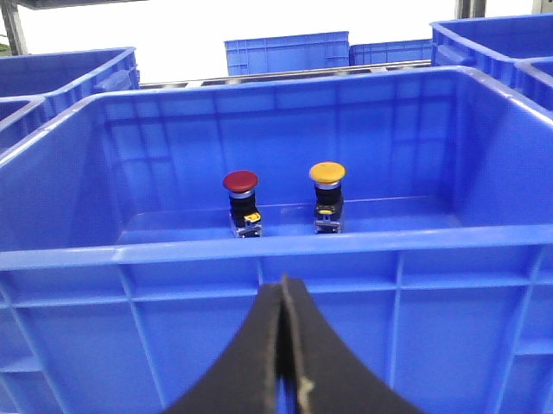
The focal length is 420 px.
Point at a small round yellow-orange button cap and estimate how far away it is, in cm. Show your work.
Location: (325, 172)
Endpoints: (309, 172), (345, 172)
Apparent size = 345 − 309 = 36 px
Actual size ≈ 3.7 cm
Distance = focal length × actual size ÷ apparent size = 420 × 3.7 ÷ 36 = 43.2 cm
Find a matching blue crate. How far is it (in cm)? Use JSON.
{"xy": [406, 51], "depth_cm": 167.4}
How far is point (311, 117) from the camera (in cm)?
48.1
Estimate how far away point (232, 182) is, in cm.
44.9
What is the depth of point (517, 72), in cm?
44.9
